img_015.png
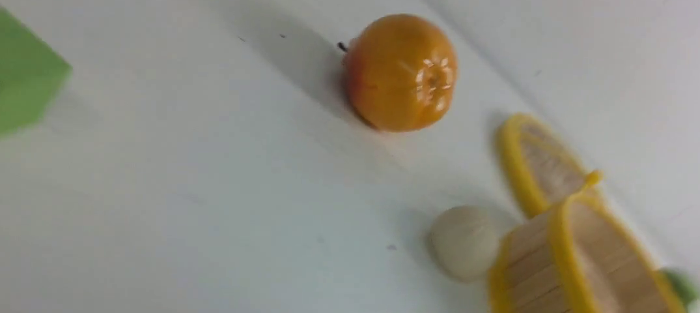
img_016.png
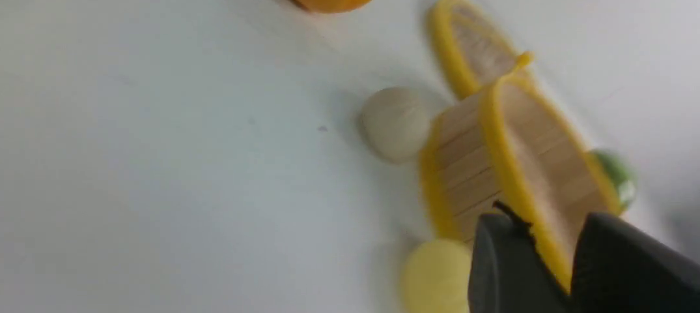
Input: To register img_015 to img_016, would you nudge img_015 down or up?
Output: up
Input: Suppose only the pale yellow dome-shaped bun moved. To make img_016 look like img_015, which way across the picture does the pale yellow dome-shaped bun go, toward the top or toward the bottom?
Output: toward the bottom
